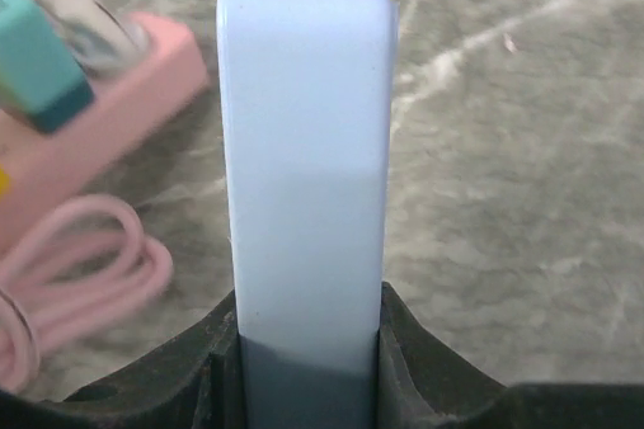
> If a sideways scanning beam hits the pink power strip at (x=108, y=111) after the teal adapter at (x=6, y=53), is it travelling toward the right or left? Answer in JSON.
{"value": "right"}
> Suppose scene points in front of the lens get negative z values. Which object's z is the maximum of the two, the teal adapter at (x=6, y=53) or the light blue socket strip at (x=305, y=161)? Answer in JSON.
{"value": "the light blue socket strip"}
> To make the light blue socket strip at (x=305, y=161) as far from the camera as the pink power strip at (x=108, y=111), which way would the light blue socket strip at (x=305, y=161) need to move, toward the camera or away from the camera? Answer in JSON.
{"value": "away from the camera"}
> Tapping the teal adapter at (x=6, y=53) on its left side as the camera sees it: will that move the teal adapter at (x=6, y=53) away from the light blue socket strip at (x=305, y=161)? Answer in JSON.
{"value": "no"}
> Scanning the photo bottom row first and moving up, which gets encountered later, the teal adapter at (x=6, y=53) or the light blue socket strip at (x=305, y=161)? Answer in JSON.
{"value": "the teal adapter"}
